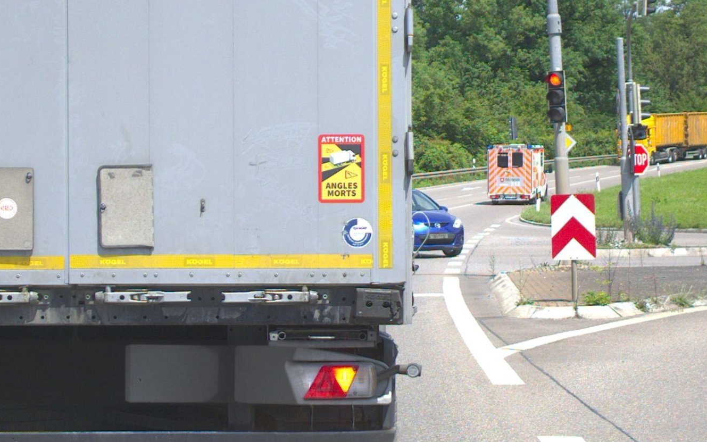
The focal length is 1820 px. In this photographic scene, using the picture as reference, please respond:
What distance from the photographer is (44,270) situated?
21.9 ft

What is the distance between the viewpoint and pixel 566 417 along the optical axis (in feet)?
39.5

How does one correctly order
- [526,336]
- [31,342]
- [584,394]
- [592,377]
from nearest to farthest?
[31,342]
[584,394]
[592,377]
[526,336]

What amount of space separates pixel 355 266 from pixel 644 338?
11.7m

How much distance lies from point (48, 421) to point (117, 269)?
4.31 feet

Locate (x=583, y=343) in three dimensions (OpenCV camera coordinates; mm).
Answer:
(2219, 1172, 17663)

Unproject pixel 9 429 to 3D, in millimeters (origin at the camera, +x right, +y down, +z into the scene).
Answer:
(-1473, 888, 7769)

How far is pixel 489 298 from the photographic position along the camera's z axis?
24481 millimetres

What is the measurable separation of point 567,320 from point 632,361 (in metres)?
4.40

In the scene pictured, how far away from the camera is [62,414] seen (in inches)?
281

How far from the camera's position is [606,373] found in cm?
1496

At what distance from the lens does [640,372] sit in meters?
15.0

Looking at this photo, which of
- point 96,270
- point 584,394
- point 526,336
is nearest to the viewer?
point 96,270

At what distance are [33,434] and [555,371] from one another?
7862 millimetres

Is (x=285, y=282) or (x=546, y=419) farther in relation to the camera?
(x=546, y=419)

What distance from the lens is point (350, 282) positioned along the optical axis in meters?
6.68

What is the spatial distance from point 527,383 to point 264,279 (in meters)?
7.81

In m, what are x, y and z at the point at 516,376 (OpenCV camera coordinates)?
(1.30, 1.24, 14.65)

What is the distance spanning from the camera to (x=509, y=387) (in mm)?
13829

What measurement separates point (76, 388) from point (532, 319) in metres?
14.3

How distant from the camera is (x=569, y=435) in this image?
11247mm

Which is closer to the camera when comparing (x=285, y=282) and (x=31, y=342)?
(x=285, y=282)
